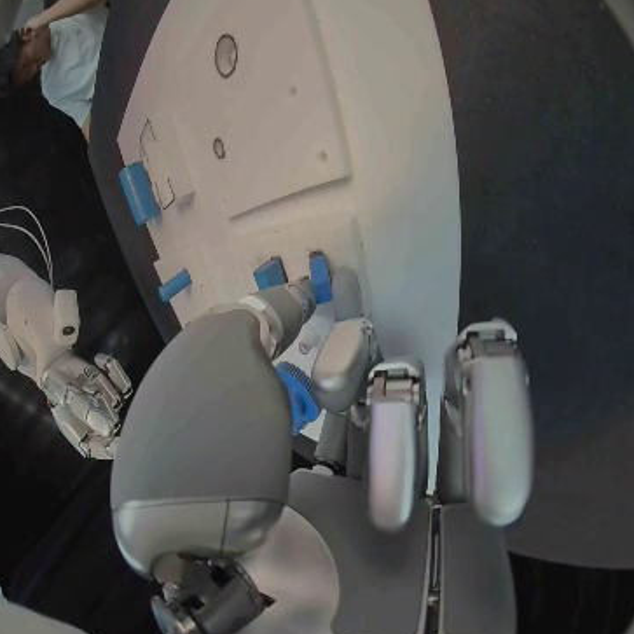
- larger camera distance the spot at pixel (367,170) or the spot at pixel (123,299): The spot at pixel (123,299)
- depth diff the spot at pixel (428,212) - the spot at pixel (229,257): -0.098 metres
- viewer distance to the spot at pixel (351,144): 0.114 metres
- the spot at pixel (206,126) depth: 0.148 metres
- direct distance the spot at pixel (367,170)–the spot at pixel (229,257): 0.142 metres
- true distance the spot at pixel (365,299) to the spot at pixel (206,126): 0.158 metres
